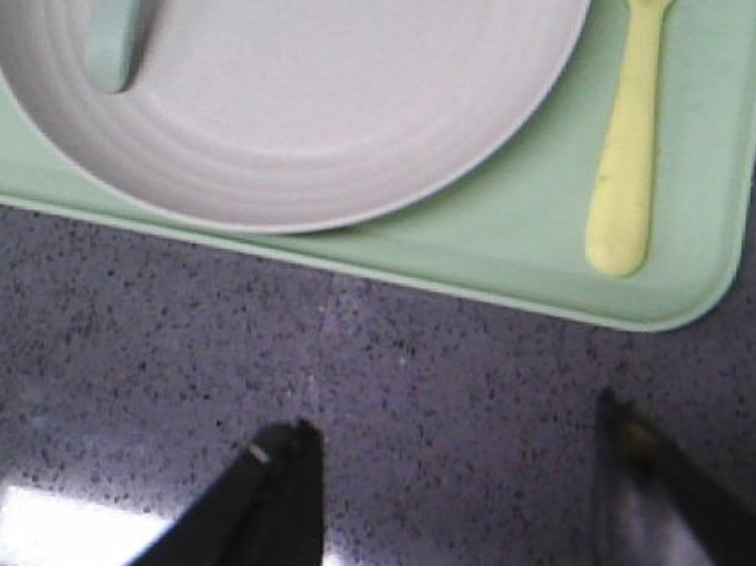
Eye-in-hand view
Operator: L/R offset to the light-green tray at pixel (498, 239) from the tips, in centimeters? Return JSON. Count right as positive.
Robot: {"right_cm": 1.9}
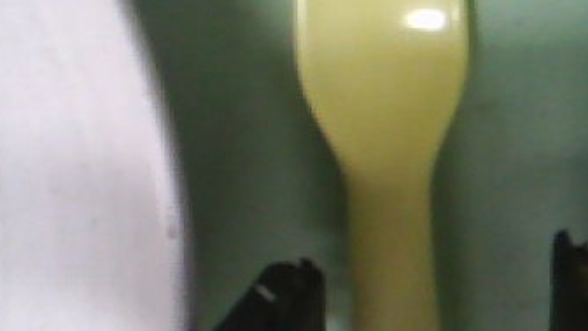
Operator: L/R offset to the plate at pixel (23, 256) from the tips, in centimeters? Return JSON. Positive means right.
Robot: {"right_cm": -6.7}
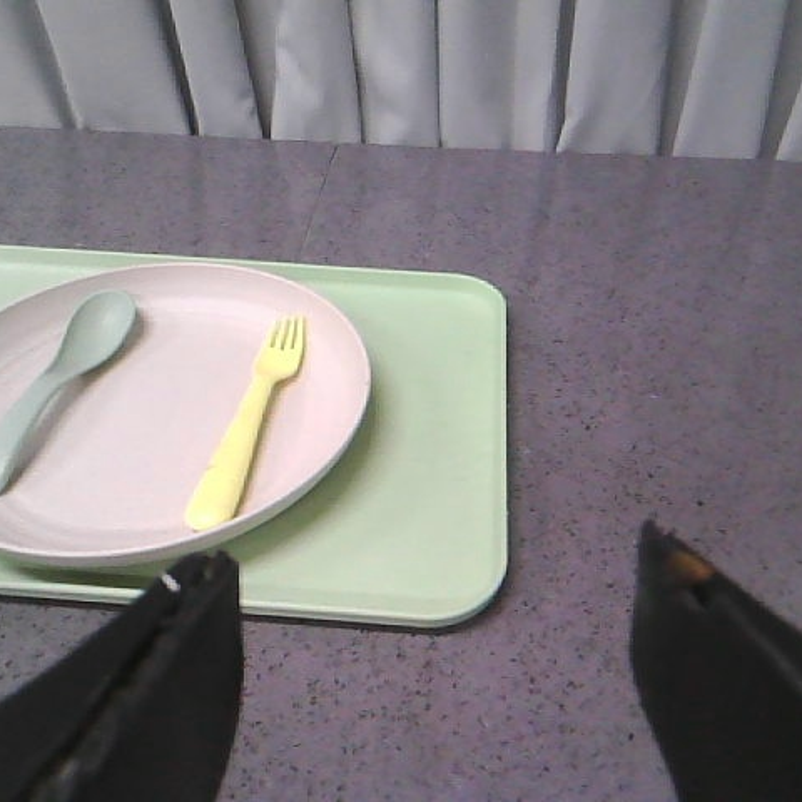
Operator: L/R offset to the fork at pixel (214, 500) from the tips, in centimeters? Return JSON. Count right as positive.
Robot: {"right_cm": -9.8}
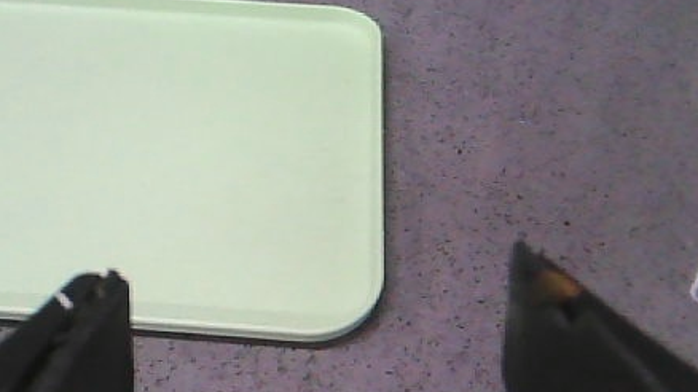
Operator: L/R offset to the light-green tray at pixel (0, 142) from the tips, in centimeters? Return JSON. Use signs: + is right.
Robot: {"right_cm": -16.9}
